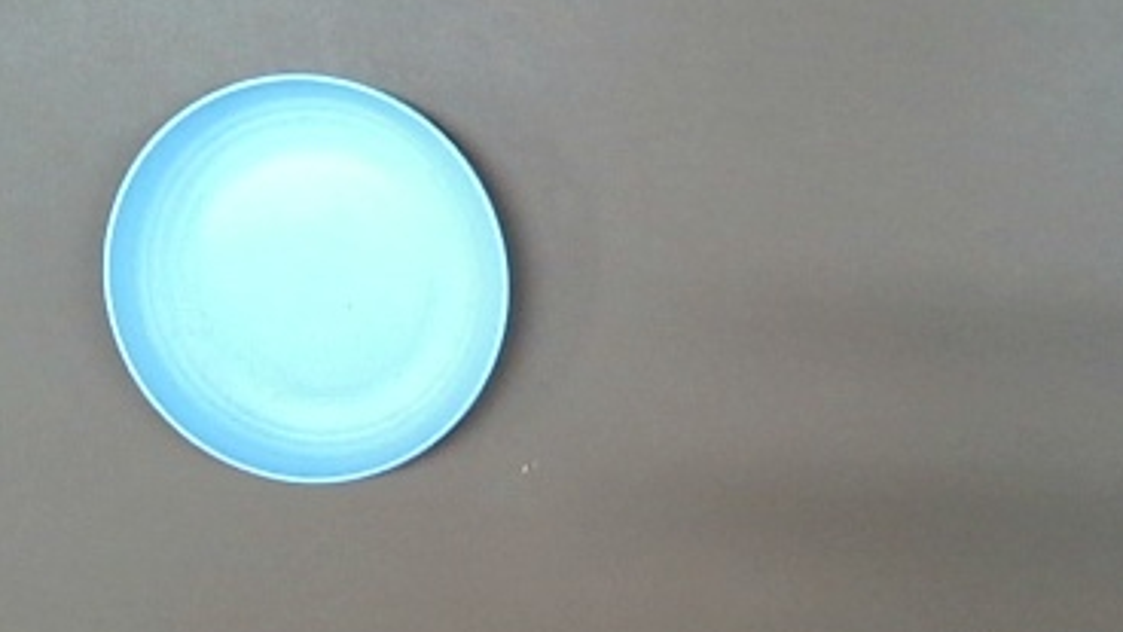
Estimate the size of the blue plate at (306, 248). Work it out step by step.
Actual size ≈ 19.8 cm
Edge pixels: (306, 77), (306, 480)
Size in pixels = 480 - 77 = 403 px
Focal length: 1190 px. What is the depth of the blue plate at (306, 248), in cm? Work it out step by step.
Distance from the camera = focal length · actual size / size in pixels = 1190 · 19.8 / 403 = 58.5 cm
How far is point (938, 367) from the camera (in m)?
0.60
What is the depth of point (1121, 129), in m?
0.57
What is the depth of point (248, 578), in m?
0.63
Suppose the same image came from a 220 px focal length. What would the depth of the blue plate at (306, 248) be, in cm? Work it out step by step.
Distance from the camera = focal length · actual size / size in pixels = 220 · 19.8 / 403 = 10.8 cm
